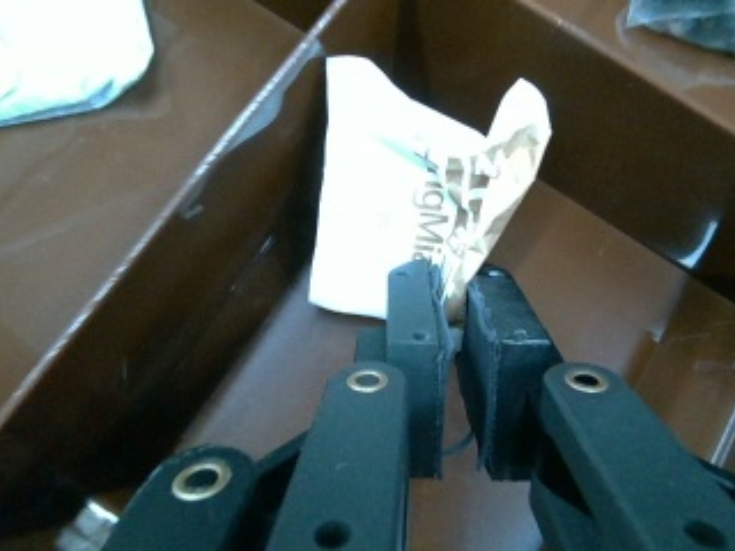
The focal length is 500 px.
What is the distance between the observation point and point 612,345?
0.123 metres

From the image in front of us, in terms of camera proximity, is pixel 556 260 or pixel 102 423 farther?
pixel 556 260

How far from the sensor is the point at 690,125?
88 mm

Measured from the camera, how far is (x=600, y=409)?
0.062 m

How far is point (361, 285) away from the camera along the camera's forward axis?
100mm

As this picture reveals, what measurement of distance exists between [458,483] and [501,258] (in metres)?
0.056

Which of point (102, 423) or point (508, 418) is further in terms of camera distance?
point (102, 423)

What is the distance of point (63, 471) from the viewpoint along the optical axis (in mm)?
101

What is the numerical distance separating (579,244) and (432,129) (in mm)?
60

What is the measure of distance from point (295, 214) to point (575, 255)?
0.240ft

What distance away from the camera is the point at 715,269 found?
0.117m

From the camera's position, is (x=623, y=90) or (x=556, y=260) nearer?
(x=623, y=90)

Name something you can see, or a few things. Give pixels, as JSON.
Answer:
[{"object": "crumpled white paper packet", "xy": [409, 196]}]

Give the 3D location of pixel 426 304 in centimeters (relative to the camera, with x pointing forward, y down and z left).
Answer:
(8.4, 0.5, -1.0)

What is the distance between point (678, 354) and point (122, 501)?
138 mm

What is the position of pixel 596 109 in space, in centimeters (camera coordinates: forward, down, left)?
(9.8, -3.4, -4.7)

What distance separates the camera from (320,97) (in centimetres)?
8.7

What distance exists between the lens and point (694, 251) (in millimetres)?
116
